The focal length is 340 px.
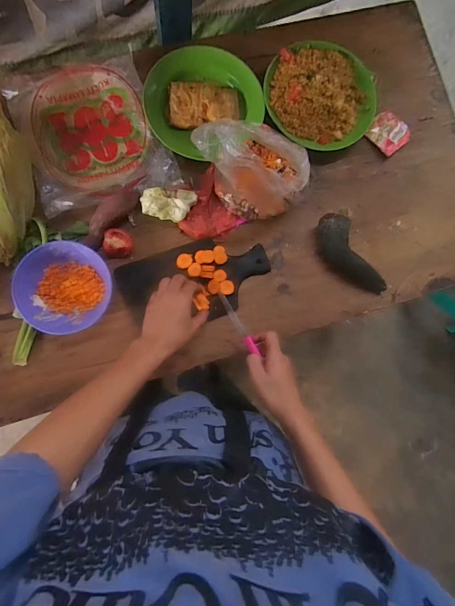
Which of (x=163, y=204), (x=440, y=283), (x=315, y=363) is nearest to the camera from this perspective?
(x=163, y=204)

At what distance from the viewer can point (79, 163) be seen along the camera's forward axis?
24.58 inches

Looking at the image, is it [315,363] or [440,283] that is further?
[315,363]

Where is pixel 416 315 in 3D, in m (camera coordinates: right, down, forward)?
(0.939, 0.063, 1.713)

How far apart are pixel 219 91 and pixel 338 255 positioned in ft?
1.265

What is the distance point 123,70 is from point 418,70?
641 mm

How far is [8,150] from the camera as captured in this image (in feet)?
1.832

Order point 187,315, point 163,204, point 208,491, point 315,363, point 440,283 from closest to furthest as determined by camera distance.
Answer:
point 208,491 → point 187,315 → point 163,204 → point 440,283 → point 315,363

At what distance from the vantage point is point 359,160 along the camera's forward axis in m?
0.705

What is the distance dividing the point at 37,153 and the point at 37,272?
0.227 meters

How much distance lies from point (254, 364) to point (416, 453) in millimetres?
1524

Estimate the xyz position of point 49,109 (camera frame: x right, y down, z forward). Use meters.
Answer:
(-0.323, -0.352, 0.628)

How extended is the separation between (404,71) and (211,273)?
64.6 centimetres

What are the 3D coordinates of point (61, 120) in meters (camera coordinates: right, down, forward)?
(-0.305, -0.335, 0.633)

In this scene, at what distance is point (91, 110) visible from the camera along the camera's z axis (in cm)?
64.2

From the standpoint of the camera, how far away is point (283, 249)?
663 mm

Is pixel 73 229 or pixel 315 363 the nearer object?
pixel 73 229

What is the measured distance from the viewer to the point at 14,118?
621 mm

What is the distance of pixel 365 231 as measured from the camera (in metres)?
0.700

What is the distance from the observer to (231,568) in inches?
8.66

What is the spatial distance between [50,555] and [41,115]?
2.218 feet

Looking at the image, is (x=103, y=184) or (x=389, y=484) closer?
(x=103, y=184)

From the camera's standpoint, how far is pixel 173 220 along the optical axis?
0.617 m
